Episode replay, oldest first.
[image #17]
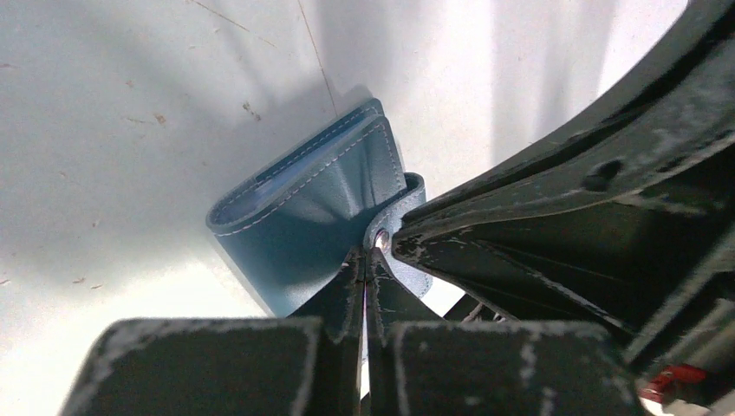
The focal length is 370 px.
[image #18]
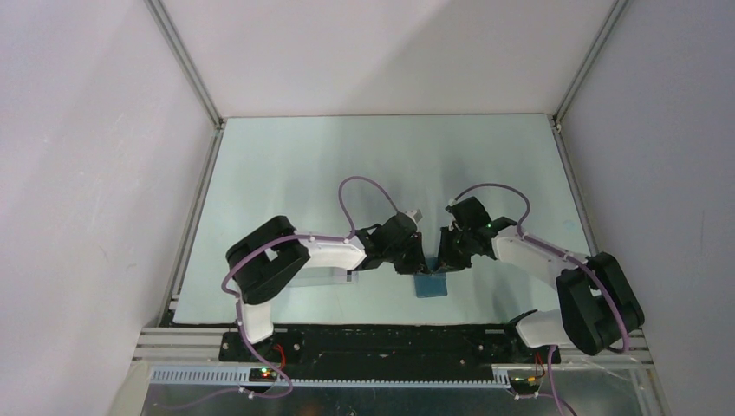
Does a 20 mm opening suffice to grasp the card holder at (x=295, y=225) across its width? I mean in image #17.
No.

